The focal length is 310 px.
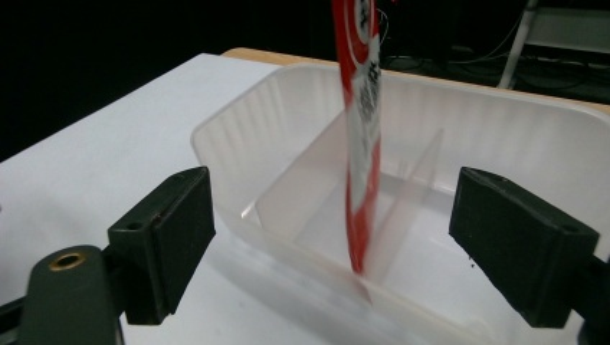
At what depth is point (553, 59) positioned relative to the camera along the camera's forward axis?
161.4 cm

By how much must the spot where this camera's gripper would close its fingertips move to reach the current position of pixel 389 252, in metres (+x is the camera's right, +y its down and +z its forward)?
(0.048, 0.047, 0.097)

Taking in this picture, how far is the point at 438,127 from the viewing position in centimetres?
23.9

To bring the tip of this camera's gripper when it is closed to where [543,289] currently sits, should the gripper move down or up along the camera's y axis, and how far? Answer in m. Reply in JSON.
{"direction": "down", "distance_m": 0.019}

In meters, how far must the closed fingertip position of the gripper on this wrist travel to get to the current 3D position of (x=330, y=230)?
0.147

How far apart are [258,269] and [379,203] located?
11.2 centimetres

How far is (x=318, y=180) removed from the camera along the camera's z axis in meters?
0.254

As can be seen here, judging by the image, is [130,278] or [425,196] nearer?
[130,278]

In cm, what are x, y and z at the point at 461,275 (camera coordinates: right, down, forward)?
(10.7, 7.0, 21.2)

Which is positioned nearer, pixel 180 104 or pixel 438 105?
pixel 438 105

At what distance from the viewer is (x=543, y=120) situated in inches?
7.77

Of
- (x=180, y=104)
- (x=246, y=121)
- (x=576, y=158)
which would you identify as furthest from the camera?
(x=180, y=104)

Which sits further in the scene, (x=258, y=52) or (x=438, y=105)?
(x=258, y=52)

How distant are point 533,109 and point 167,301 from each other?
229 millimetres

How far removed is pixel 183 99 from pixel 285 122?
23.5cm

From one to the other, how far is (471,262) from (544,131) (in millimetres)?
99

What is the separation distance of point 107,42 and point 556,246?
1.244 metres

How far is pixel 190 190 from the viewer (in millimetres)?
81

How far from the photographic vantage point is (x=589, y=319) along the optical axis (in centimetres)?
6.3

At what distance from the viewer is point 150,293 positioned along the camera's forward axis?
0.066 metres

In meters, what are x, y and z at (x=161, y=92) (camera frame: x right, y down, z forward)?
(-0.221, -0.124, 0.484)

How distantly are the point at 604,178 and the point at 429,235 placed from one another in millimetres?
106

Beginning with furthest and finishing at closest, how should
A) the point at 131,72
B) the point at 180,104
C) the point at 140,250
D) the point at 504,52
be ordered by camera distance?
the point at 504,52, the point at 131,72, the point at 180,104, the point at 140,250

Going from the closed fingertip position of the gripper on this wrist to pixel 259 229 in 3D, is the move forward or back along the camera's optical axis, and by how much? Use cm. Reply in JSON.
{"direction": "forward", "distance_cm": 8.6}

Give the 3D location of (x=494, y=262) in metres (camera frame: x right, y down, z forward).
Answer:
(0.050, 0.024, 0.082)

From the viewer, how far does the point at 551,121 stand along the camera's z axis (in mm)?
195

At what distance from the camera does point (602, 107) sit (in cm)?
34.3
